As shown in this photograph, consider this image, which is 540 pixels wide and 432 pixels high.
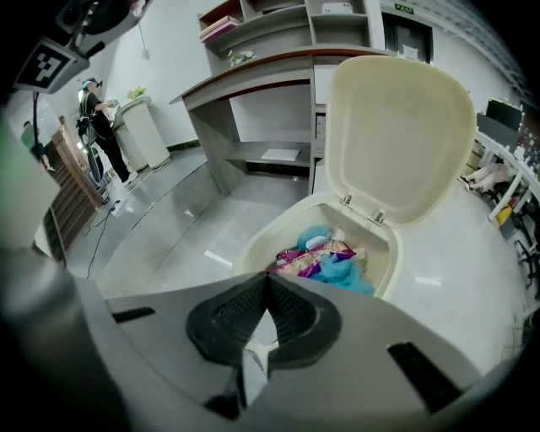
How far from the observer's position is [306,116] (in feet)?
2.168

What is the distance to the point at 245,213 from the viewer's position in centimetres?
82.5

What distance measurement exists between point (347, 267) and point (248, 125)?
1.041 metres

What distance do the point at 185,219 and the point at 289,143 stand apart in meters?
0.827

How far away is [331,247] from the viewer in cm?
26.3

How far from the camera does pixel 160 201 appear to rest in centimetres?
58.3

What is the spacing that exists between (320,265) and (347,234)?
0.107 meters

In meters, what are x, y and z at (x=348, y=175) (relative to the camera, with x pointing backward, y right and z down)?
(-0.211, 0.144, -0.068)

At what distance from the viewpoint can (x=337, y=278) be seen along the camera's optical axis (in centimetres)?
21.7

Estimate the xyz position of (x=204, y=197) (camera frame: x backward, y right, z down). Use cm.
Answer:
(-86.6, -47.9, -10.9)

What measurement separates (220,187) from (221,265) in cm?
56.2

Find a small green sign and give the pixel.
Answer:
(404, 9)

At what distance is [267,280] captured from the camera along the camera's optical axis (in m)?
0.099

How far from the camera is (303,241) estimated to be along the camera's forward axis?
1.076 feet

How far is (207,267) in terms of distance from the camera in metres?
0.597

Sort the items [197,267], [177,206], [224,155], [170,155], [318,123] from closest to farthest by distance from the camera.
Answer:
1. [318,123]
2. [197,267]
3. [177,206]
4. [224,155]
5. [170,155]

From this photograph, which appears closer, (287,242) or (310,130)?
(287,242)

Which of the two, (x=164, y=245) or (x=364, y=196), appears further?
(x=164, y=245)
